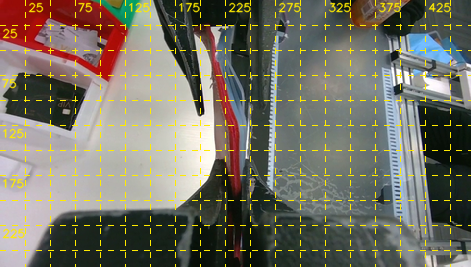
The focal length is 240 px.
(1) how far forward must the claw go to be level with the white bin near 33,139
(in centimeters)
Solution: In the pointing direction, the distance still to close between the jaws and the white bin near 33,139 is 17.9 centimeters.
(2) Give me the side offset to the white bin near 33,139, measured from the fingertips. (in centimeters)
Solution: Measured sideways from the fingers, the position of the white bin near 33,139 is 35.6 centimeters to the left.
